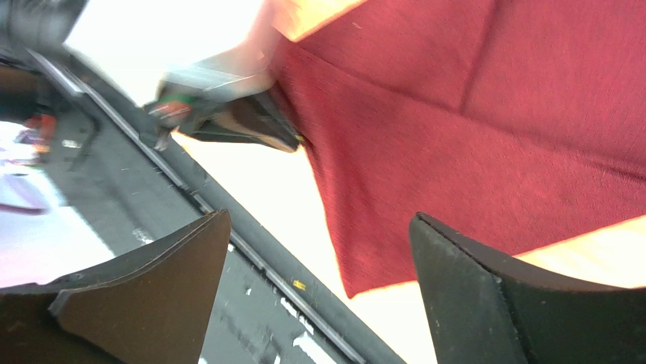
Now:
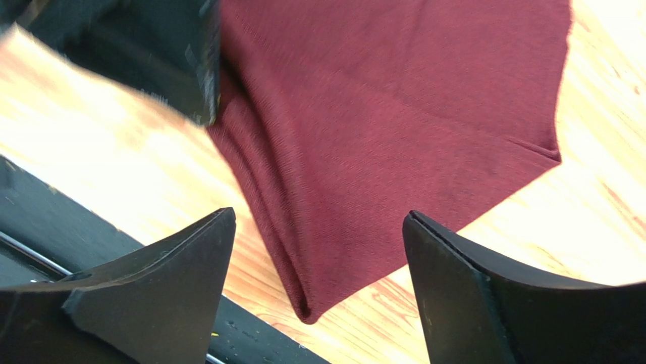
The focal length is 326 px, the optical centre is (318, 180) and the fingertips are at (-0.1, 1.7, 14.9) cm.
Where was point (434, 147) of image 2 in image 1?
[499, 165]
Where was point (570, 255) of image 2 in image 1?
out of view
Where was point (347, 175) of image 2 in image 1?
[399, 186]
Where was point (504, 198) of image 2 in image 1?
[581, 232]
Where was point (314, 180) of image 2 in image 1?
[363, 191]
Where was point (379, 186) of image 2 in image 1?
[432, 199]
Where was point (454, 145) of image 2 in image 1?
[523, 164]
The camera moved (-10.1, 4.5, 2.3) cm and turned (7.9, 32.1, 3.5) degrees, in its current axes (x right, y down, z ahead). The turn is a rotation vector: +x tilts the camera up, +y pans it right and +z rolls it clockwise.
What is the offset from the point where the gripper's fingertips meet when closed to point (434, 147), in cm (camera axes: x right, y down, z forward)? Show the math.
In image 1: (499, 165)
Lens distortion: small
Without the rotation = (499, 165) rotated by (-7.9, -32.1, -3.5) degrees = (301, 206)
Parallax in x = 301 - 434 = -133 px
Pixels from centre = 301 - 318 = -17 px
Depth = (focal length × move right - pixels from centre × move ahead) / parallax = (326 × (-10.1) - (-17) × 2.3) / (-133) = (-3292.6 - (-39.1)) / (-133) = -3253.5 / (-133) = 24.5 cm
Right of the camera = (x - centre x) × depth / focal length = (434 - 318) × 24.5 / 326 = 8.7 cm
Down from the camera = (y - centre y) × depth / focal length = (147 - 180) × 24.5 / 326 = -2.5 cm
Offset = (right, down, depth) - fingertips = (8.7, -2.5, 24.5) - (-0.1, 1.7, 14.9) = (8.8, -4.2, 9.6) cm
Between the fingers? no
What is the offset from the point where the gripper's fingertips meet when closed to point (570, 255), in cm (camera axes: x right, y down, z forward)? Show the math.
In image 1: out of view, so can't triangulate
Estimated depth ≈ 28.2 cm
Right of the camera ≈ 22.1 cm
Down from the camera ≈ 6.5 cm
Offset = (right, down, depth) - fingertips = (22.1, 6.5, 28.2) - (-0.1, 1.7, 14.9) = (22.2, 4.8, 13.3) cm
Between the fingers? no
